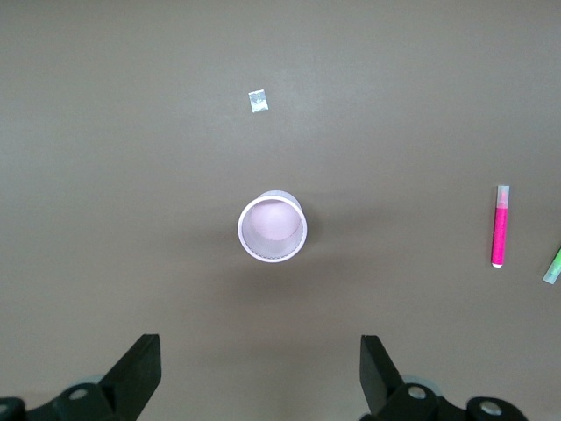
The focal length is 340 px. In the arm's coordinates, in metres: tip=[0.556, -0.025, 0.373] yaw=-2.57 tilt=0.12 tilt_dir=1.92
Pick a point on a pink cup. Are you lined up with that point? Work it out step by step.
Pink cup: at (273, 227)
Going straight down, the gripper lands at: (282, 208)
Gap right in the picture ≈ -0.015 m
Gap up in the picture ≈ -0.031 m
Picture right, in the arm's axes = (cos(yaw), sin(yaw)) = (cos(-2.57), sin(-2.57)) = (-0.841, -0.541)
Picture up, in the arm's axes = (-sin(yaw), cos(yaw)) = (0.541, -0.841)
Move = gap right * picture right + gap up * picture up = -0.015 * (-0.841, -0.541) + (-0.031) * (0.541, -0.841) = (-0.004, 0.034) m
Target = tip + move = (0.556, -0.025) + (-0.004, 0.034) = (0.552, 0.009) m
Distance to move = sqrt((-0.004)^2 + 0.034^2) = 0.034 m
Lined up (within 0.02 m)? 0.034 >= 0.02, so no
